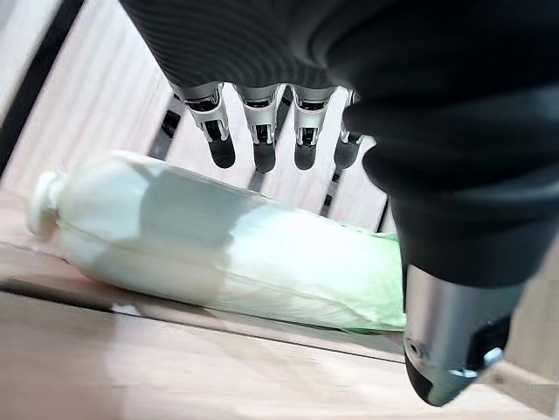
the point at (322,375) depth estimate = 4.6 inches
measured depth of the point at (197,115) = 4.8 inches
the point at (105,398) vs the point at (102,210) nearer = the point at (105,398)
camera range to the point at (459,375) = 2.7 inches
